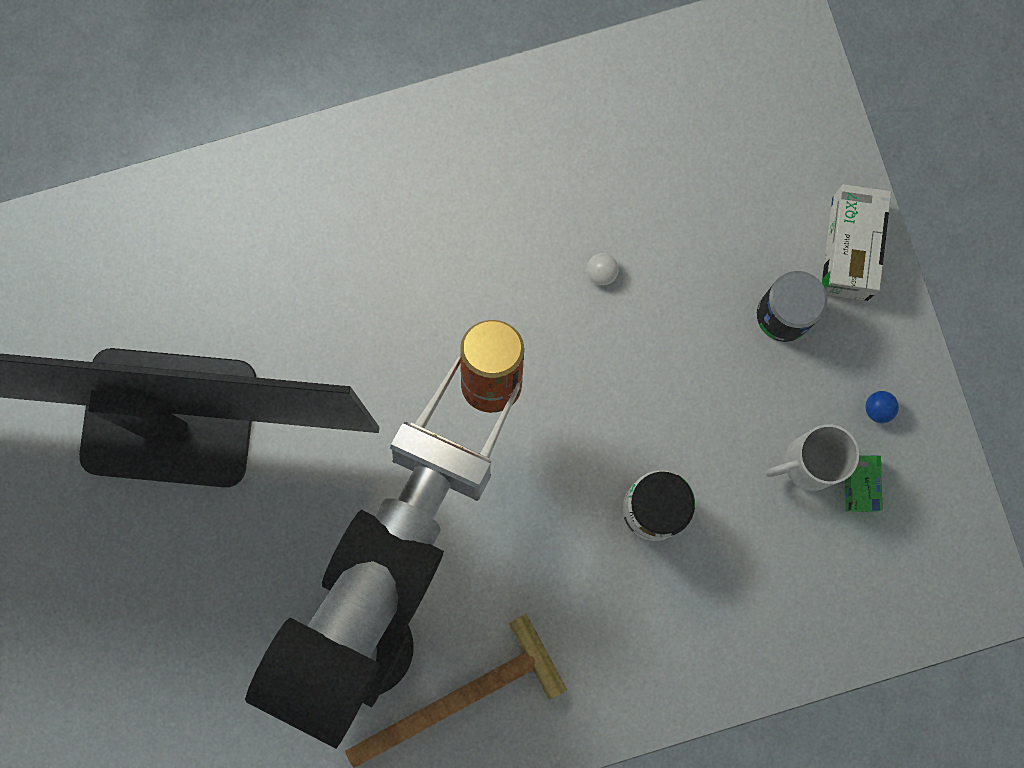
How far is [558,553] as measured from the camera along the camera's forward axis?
79.65 inches

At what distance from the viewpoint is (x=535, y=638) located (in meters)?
1.984

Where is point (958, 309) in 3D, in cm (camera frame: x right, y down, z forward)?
(82.8, -13.8, 286.7)

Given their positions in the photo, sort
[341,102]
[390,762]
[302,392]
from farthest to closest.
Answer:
[341,102], [390,762], [302,392]

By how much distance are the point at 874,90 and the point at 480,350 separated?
4.769 feet

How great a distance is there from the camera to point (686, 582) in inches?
79.43

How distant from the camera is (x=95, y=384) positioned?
1.729 meters

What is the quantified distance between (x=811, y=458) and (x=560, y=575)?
0.365 metres

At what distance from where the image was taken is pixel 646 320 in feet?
6.786

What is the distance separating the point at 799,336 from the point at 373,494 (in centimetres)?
59.9

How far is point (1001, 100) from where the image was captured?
292.6cm

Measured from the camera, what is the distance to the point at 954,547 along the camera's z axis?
6.640 ft

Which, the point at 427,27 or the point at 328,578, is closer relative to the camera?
the point at 328,578

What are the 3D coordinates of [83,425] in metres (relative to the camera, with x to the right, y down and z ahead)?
(-0.565, 0.055, 2.039)

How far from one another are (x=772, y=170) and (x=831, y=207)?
9.4 cm

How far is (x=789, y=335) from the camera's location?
2012mm

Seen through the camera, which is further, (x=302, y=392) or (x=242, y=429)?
(x=242, y=429)
